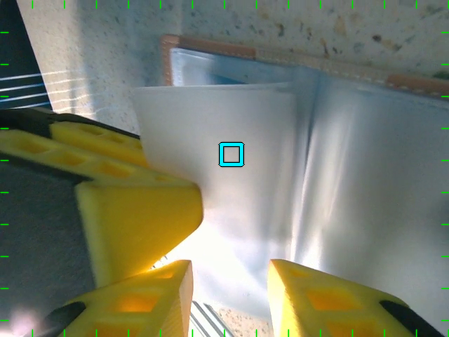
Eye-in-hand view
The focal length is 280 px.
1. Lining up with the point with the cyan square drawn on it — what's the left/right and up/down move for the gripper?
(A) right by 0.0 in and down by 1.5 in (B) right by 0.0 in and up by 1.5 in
(B) right by 0.0 in and up by 1.5 in
